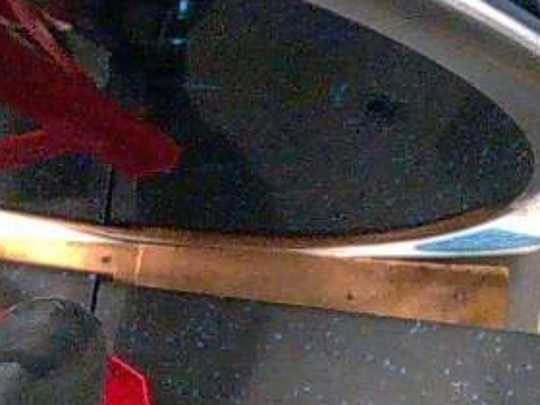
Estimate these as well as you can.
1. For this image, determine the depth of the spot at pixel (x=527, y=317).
0.697m
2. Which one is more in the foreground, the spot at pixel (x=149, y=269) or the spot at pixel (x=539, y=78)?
the spot at pixel (x=539, y=78)
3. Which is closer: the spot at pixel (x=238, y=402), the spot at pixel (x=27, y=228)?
the spot at pixel (x=238, y=402)
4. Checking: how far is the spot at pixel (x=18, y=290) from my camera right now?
0.681m
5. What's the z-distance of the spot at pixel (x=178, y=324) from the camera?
0.641m
